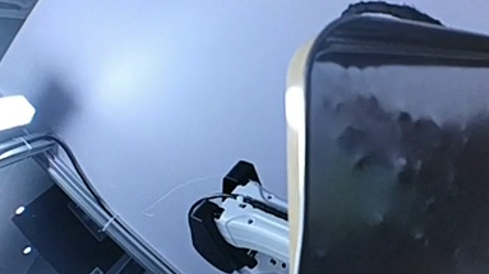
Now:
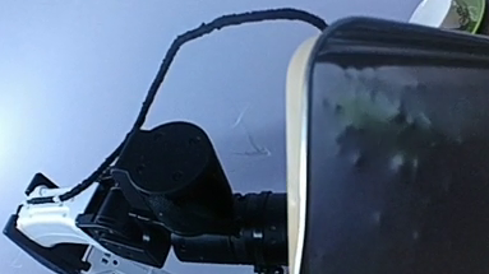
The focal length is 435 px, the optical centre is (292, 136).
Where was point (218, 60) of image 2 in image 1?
hidden
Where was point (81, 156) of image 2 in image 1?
[257, 121]
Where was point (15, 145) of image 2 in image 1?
[183, 89]
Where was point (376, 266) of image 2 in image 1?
on the gripper
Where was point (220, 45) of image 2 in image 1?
hidden
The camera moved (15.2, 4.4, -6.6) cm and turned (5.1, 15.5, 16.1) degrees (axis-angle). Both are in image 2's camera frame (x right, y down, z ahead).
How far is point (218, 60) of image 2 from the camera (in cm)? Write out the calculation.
Same point in image 1: hidden, so can't triangulate
Depth ≈ 80.4 cm
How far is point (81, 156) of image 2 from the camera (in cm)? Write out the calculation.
Same point in image 1: (257, 121)
Lens distortion: too large to triangulate
Depth ≈ 74.7 cm
